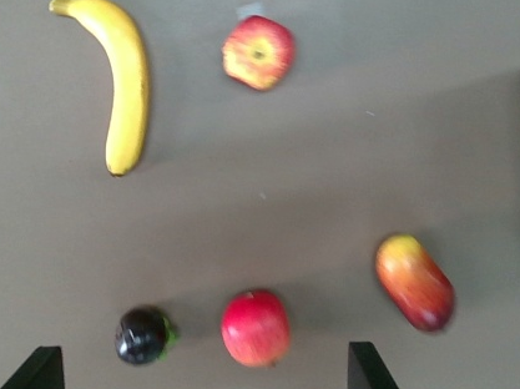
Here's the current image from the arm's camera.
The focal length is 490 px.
How long is the oblong red-yellow fruit at pixel (414, 282) physically? (Unit: mm) Reply in plain English. Answer: Around 112 millimetres, longest side.
How much jaw opening does the oblong red-yellow fruit at pixel (414, 282) require? (Unit: mm) Reply in plain English. Answer: It's about 59 millimetres across.
How wide does the apple at pixel (258, 48) measure? (Unit: mm) Reply in plain English. Answer: It measures about 62 millimetres.
I'd like to know the distance between the oblong red-yellow fruit at pixel (414, 282) and the apple at pixel (258, 48). (Unit: mm) Reply in plain English. Answer: approx 296 millimetres
How far back from the lens is the apple at pixel (258, 48)? (Unit: mm) Reply in plain English. Answer: Estimated at 451 millimetres.
